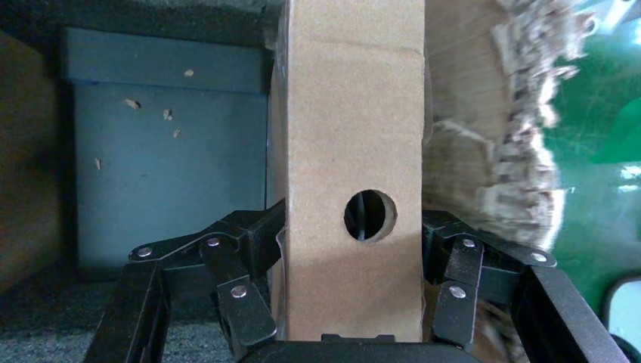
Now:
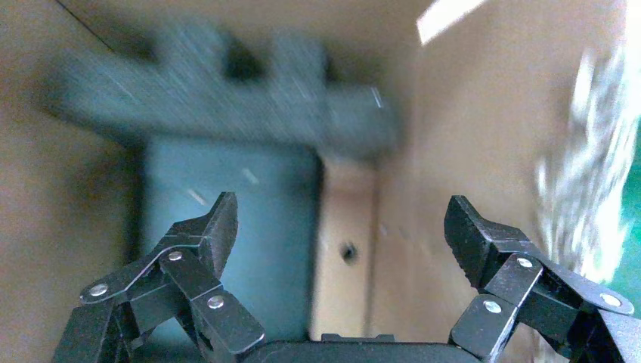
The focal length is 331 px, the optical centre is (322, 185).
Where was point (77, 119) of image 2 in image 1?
out of view
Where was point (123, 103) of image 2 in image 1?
out of view
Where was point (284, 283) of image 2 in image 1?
[242, 198]
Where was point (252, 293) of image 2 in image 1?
[208, 209]
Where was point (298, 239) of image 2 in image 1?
[253, 149]
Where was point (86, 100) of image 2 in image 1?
out of view
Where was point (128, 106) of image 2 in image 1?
out of view
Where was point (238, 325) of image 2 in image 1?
on the gripper
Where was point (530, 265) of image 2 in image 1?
on the gripper
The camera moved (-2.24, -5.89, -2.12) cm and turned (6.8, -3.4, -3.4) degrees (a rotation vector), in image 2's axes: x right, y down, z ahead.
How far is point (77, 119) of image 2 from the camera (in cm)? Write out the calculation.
In image 1: out of view, so can't triangulate
Estimated depth: about 24.4 cm
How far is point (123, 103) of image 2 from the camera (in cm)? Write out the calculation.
In image 1: out of view, so can't triangulate
Estimated depth: about 24.6 cm
